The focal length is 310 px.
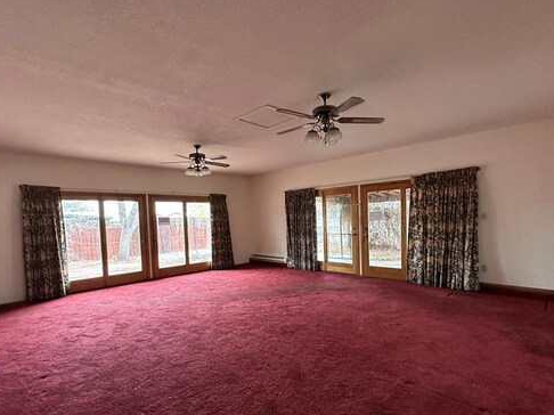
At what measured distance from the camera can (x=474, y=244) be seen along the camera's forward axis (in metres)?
4.90

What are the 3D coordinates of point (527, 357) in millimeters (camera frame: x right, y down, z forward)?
(2249, 1354, 2643)

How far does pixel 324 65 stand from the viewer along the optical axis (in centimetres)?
271

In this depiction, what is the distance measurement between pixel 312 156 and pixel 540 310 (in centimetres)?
445

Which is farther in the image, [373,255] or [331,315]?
[373,255]

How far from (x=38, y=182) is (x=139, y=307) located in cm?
306

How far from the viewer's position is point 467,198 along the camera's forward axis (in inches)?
198

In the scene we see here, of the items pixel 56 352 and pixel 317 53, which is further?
pixel 56 352

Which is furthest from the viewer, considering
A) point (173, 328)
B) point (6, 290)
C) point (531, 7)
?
point (6, 290)

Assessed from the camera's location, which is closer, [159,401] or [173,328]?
[159,401]

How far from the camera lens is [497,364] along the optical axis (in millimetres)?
2528

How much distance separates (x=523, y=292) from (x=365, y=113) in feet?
12.0

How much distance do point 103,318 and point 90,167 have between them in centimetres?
336

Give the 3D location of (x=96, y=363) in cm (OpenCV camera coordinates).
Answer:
(-172, 149, 282)

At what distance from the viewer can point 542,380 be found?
226cm

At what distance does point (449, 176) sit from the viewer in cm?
524

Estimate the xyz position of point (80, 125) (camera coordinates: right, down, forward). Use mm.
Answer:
(-2537, -1030, 4074)

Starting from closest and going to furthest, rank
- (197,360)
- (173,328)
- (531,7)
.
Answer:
(531,7)
(197,360)
(173,328)

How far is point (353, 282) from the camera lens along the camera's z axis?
5927 millimetres

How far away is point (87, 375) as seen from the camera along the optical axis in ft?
8.47

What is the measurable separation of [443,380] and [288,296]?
290 centimetres

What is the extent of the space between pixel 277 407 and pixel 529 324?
3.22 m

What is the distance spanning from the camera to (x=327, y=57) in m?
2.58
